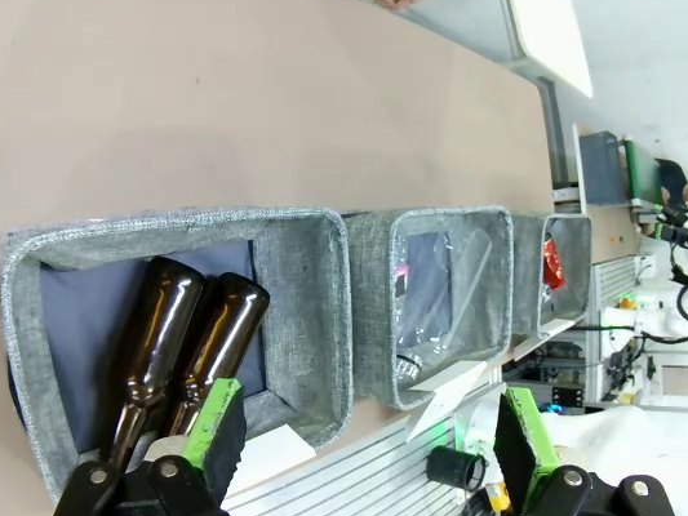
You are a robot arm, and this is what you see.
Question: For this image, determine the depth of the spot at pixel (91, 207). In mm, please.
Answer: 362 millimetres

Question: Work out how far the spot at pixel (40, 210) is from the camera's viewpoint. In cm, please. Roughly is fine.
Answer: 33 centimetres

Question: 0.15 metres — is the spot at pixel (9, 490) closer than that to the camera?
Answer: No

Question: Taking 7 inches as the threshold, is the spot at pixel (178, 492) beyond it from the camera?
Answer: No

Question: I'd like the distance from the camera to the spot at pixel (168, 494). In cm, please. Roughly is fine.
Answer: 9 centimetres

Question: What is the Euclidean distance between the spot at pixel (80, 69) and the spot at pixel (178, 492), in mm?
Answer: 403 millimetres

